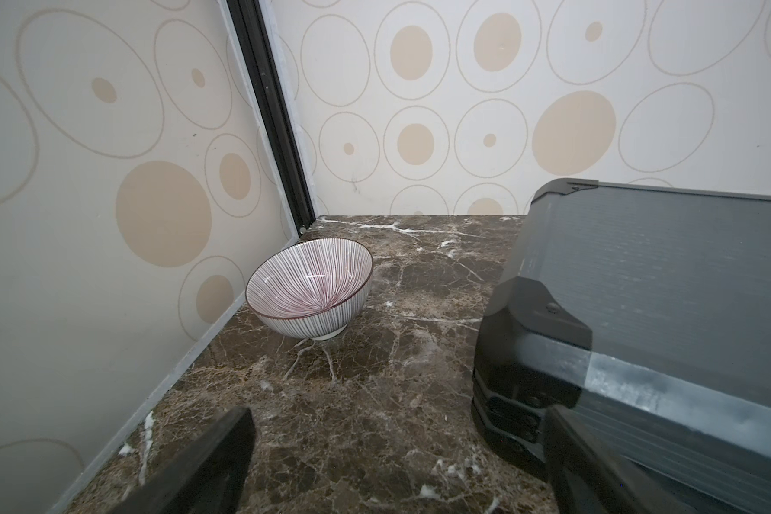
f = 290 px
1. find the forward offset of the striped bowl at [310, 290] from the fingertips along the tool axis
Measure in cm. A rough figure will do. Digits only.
20
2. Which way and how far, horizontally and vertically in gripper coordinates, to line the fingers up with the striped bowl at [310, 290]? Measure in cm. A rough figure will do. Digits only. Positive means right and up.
[-9, -8]
